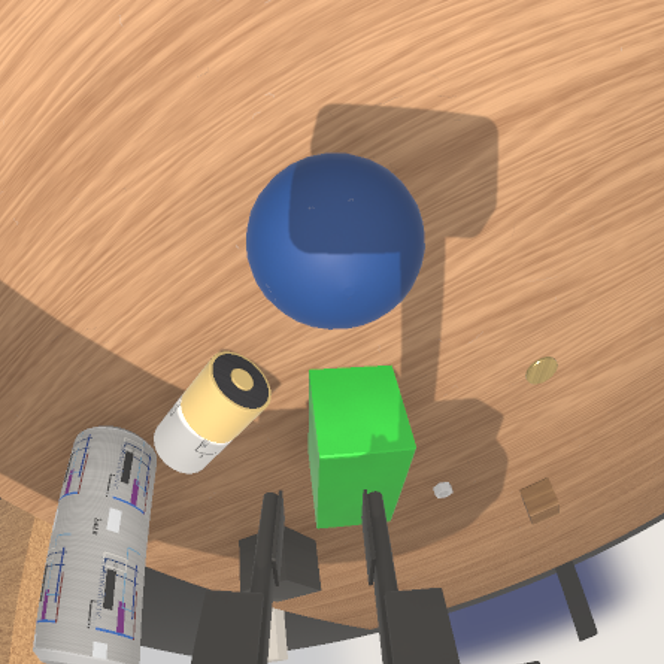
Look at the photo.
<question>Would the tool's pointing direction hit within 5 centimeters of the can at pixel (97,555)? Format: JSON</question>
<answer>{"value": false}</answer>
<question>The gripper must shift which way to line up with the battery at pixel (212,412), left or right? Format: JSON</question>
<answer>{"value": "left"}</answer>
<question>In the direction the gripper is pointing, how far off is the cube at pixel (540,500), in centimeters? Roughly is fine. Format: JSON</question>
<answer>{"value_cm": 14}</answer>
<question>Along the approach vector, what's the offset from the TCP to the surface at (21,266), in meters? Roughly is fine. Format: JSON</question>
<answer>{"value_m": 0.05}</answer>
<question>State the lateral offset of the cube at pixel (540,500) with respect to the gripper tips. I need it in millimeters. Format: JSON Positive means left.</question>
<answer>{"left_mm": -187}</answer>
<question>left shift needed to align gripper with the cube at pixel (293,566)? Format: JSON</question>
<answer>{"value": true}</answer>
